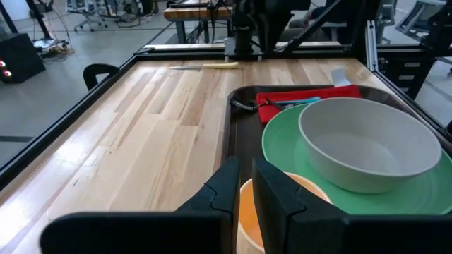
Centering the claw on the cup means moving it 0.4 in to the right and 4.0 in down.
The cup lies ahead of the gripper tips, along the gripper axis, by 3.0 in.
